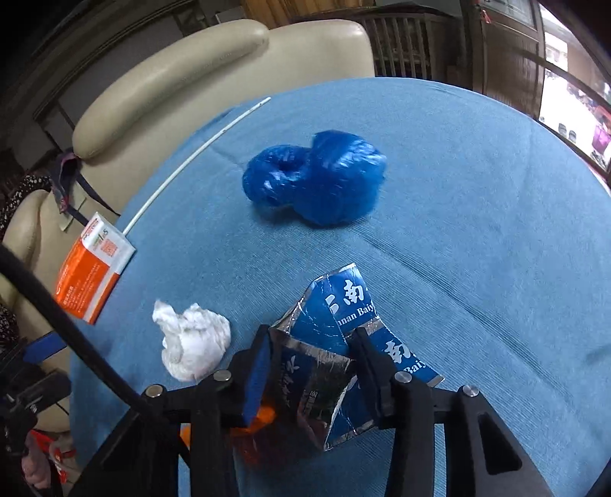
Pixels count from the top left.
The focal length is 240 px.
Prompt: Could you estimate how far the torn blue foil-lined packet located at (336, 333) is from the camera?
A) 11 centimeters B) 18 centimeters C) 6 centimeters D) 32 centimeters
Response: A) 11 centimeters

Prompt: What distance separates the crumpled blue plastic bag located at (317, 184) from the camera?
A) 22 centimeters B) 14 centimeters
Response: B) 14 centimeters

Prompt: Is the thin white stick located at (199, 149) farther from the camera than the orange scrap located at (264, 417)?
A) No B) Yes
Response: B) Yes

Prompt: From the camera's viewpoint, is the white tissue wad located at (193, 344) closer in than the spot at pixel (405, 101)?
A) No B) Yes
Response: B) Yes

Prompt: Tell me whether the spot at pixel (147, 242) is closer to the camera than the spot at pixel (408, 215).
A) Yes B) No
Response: B) No

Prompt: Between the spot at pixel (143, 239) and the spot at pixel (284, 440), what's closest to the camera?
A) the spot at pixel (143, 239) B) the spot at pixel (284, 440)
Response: B) the spot at pixel (284, 440)

